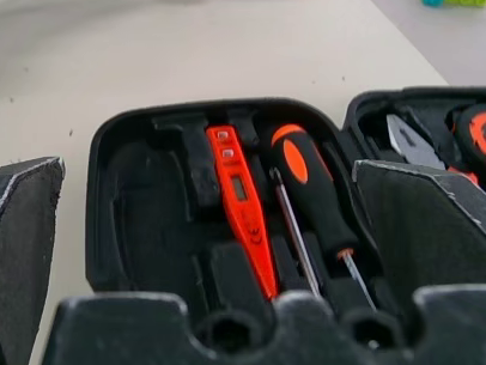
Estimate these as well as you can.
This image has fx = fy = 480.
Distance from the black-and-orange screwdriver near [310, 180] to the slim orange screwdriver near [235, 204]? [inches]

1.7 in.

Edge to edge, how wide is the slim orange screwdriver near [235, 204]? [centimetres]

1.8 cm.

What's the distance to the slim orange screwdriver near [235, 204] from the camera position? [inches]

9.4 in.

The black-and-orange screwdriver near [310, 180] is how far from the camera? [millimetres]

251 mm.

